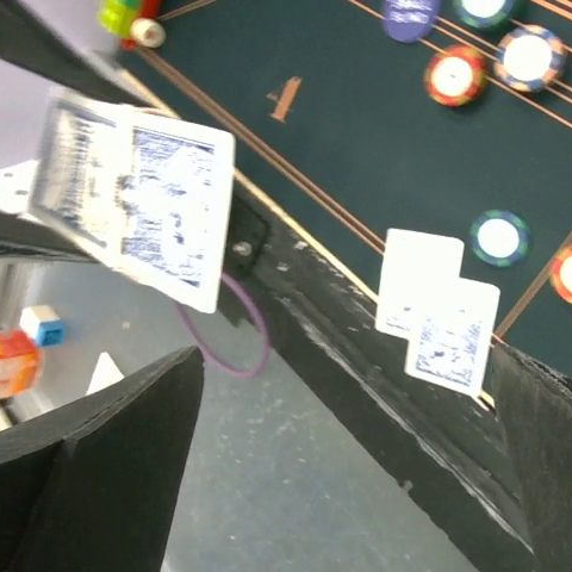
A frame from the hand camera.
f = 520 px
which direction does the foremost card near x=422, y=261 have to move sideways to be centered in the pic? Answer: left
Which lateral direction increases the gripper's distance from the outermost card near x=449, y=339? Answer: left
